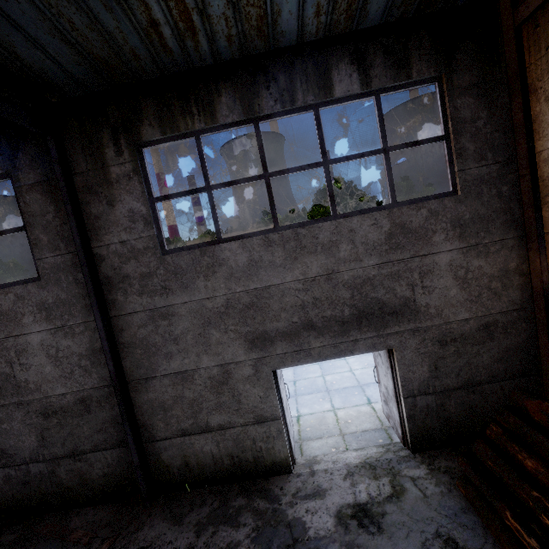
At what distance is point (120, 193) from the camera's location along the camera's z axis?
5.10 metres

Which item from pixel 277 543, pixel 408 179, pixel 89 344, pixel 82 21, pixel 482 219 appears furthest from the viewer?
pixel 408 179

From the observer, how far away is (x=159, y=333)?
534cm

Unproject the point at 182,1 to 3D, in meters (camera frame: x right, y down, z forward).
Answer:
(-1.25, -3.69, 3.71)

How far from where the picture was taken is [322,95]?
15.9 ft

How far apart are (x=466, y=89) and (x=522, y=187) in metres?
1.98

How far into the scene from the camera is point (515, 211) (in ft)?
16.2

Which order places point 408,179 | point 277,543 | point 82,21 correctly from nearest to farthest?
1. point 82,21
2. point 277,543
3. point 408,179

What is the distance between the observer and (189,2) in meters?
3.74

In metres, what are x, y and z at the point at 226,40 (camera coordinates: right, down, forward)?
(-0.77, -3.78, 4.44)

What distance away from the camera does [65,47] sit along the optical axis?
4027 mm

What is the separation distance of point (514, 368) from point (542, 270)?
6.26 feet

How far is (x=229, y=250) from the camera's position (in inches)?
203

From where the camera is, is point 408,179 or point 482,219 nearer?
point 482,219

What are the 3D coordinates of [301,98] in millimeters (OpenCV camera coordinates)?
(477, -3113, 4848)

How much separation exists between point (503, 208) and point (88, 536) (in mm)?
9593

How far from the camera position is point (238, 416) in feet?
17.9

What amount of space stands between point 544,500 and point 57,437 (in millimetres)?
8072

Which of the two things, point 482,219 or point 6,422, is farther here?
point 6,422

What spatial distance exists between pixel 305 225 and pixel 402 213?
1.77 meters

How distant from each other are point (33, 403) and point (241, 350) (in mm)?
4392

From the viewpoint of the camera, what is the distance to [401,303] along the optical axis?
5156mm

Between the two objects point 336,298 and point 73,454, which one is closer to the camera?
point 336,298
